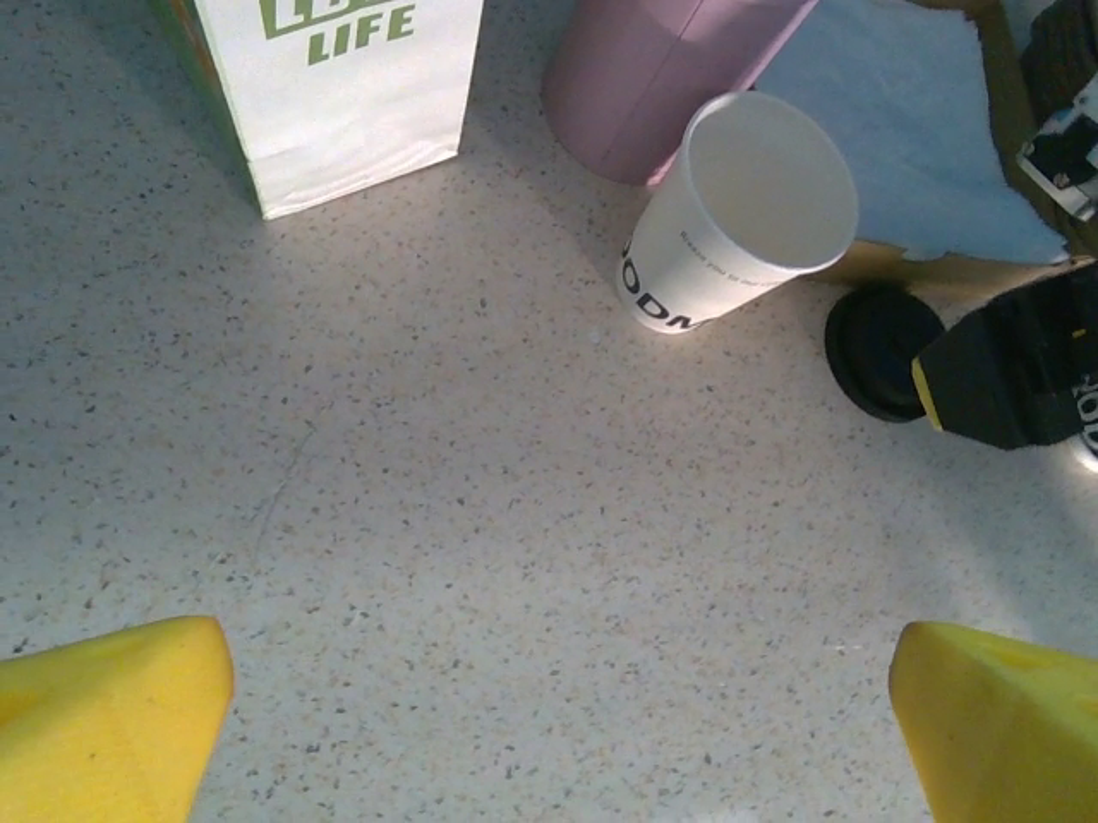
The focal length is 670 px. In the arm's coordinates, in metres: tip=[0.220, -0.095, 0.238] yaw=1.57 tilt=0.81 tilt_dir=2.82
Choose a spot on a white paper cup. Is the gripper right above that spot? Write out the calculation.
White paper cup: pixel (752, 210)
Going straight down, the gripper lands at: (400, 621)
Offset right in the image ~ 0.146 m
Offset up in the image ~ 0.191 m
Image right, in the arm's axes = (cos(yaw), sin(yaw)) = (cos(1.57), sin(1.57)) = (0.001, 1.000)
Image up, in the arm's axes = (-sin(yaw), cos(yaw)) = (-1.000, 0.001)
Move = offset right * image right + offset up * image up = 0.146 * (0.001, 1.000) + 0.191 * (-1.000, 0.001) = (-0.191, 0.146) m
New position = tip + move = (0.220, -0.095) + (-0.191, 0.146) = (0.029, 0.051) m
Length of the move = sqrt((-0.191)**2 + 0.146**2) = 0.240 m
Lined up (within 0.02 m)? 0.240 >= 0.02, so no
